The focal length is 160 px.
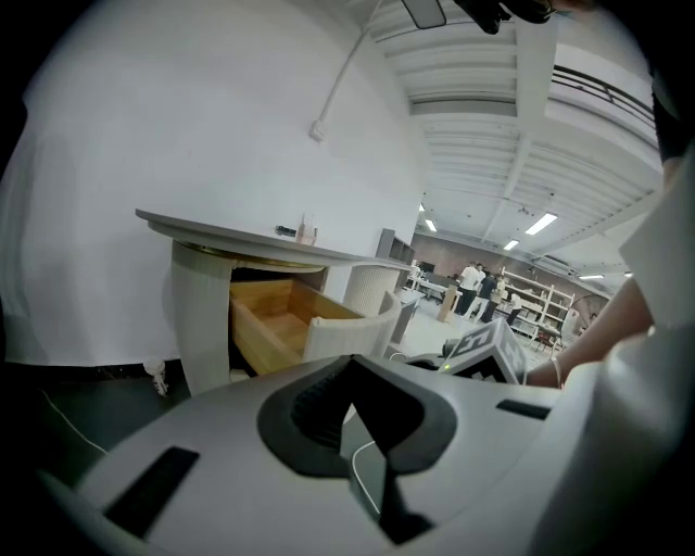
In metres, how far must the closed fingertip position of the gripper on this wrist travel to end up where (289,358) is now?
0.11

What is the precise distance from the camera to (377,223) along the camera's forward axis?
1.40 metres

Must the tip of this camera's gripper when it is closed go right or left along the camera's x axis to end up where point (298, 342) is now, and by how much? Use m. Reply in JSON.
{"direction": "left", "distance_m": 0.124}

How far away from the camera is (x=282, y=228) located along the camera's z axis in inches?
26.84

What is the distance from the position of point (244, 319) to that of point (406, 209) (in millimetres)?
1992

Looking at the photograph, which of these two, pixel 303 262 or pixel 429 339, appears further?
pixel 429 339

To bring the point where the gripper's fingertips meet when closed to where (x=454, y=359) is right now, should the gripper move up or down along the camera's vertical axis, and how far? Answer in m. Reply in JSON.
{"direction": "down", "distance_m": 0.030}

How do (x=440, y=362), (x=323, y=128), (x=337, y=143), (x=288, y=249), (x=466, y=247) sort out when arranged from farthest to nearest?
(x=466, y=247), (x=337, y=143), (x=323, y=128), (x=440, y=362), (x=288, y=249)

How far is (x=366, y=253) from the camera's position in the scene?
4.670 feet

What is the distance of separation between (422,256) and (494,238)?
7.904 ft

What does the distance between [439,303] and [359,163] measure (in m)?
5.31

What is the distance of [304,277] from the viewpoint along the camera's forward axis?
0.46 metres

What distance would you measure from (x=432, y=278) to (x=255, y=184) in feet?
12.83

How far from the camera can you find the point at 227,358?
240mm

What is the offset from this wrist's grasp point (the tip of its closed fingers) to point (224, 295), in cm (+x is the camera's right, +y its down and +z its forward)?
(-19.9, -2.7, 10.9)

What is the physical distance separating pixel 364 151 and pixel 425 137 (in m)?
1.46

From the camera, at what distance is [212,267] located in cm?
20.4

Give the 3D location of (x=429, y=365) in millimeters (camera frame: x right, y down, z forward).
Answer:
(121, 129, 212)

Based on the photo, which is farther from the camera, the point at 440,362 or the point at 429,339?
the point at 429,339

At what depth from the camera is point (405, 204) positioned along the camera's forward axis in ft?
5.66

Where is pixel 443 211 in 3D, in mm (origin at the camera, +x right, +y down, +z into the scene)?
(2534, -1791, 3803)

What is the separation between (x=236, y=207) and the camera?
1.835 ft

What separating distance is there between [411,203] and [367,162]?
1026mm

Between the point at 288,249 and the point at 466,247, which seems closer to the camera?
the point at 288,249

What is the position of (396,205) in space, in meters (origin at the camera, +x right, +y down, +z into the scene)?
(0.508, -0.756, 1.577)

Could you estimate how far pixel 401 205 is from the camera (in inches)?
64.95

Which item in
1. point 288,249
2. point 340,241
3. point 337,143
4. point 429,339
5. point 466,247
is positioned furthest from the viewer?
point 466,247
